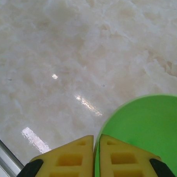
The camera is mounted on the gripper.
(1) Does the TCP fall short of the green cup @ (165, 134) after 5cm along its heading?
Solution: No.
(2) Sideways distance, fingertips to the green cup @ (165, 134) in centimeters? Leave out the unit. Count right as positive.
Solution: 5.8
